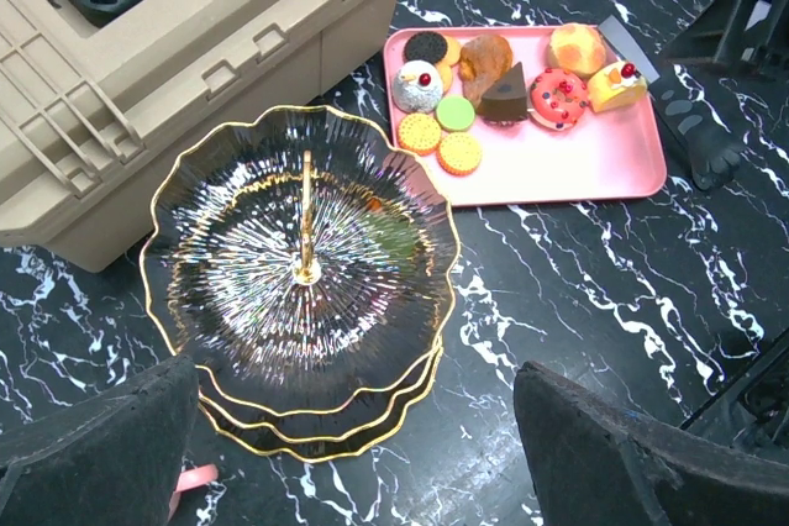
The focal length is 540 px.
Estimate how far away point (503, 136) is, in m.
0.599
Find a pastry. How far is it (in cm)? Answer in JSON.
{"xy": [577, 54], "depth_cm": 59.7}
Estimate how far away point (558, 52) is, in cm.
60.2
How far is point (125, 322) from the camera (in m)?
0.524
